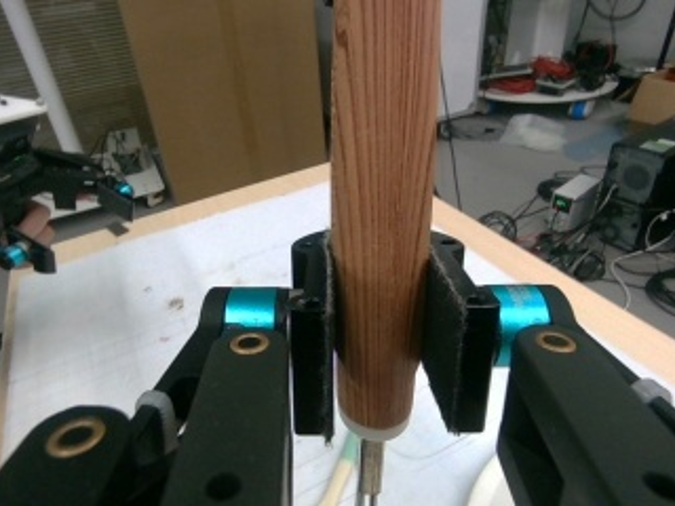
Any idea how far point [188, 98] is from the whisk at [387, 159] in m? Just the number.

1.94

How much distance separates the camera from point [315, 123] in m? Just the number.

2.10

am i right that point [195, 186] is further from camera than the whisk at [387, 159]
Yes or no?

yes

